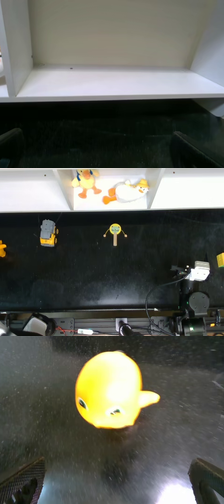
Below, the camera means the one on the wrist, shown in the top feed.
**Question:** the depth at the spot at (182, 53) in centimeters? Answer in JSON.
**Answer:** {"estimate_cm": 54.9}

**Question:** How far off is the spot at (37, 145) from whoever took this picture in centimeters? Answer in JSON.
**Answer:** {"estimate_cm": 29.7}

**Question:** how far away is the spot at (53, 158) from the camera in this shot
Report lengths in centimeters. Answer in JSON.
**Answer:** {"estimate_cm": 27.4}

**Question:** What's the distance to the spot at (181, 142) from the camera position in centimeters? Answer in JSON.
**Answer:** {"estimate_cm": 8.9}

**Question:** depth from camera for the spot at (155, 122)
Report lengths in centimeters. Answer in JSON.
**Answer:** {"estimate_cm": 41.5}

**Question:** Judging from the image, how far is the spot at (182, 53) from the spot at (155, 122) in centimeters? Answer in JSON.
**Answer:** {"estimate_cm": 27.7}

**Question:** What's the distance from my viewpoint to the spot at (100, 107) in centimeters? Answer in JSON.
**Answer:** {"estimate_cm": 45.2}

**Question:** How far is the spot at (99, 9) from where the picture was taken in centimeters? Answer in JSON.
**Answer:** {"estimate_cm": 42.0}

